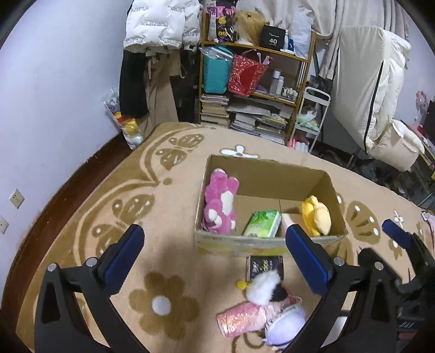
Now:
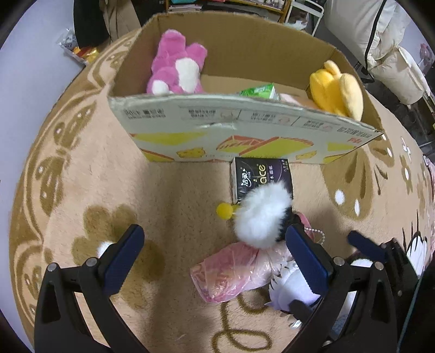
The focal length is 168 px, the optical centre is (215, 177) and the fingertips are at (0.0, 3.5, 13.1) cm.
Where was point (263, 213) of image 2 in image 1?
[263, 287]
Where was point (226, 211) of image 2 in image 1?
[242, 285]
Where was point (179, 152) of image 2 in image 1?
[219, 251]
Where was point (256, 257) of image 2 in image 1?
[258, 310]
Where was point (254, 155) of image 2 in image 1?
[261, 254]
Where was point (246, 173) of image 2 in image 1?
[256, 264]
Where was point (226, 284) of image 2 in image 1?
[238, 325]
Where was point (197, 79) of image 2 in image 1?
[232, 205]
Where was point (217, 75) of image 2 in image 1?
[242, 194]
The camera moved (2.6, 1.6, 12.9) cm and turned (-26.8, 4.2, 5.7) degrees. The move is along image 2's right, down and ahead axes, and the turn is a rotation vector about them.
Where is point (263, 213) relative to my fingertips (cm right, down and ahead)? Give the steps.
Match in image 1: (263, 287)
Lens distortion: too large to triangulate
Depth ≈ 13.1 cm
Right of the camera ≈ 4.0 cm
Down from the camera ≈ 3.0 cm
Offset = (right, down, depth) − fingertips = (4.0, 3.0, 13.1) − (0.0, 3.5, 13.1) = (4.0, -0.5, 0.0) cm
Between the fingers? maybe
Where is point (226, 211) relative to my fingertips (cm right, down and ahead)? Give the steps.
Match in image 1: (242, 285)
Lens distortion: too large to triangulate
Depth ≈ 15.2 cm
Right of the camera = (x − centre x) × depth ÷ focal length = (226 − 215) × 15.2 ÷ 168 = 1.0 cm
Down from the camera = (y − centre y) × depth ÷ focal length = (211 − 177) × 15.2 ÷ 168 = 3.1 cm
Offset = (right, down, depth) − fingertips = (1.0, 3.1, 15.2) − (0.0, 3.5, 13.1) = (1.0, -0.4, 2.1) cm
Between the fingers? no
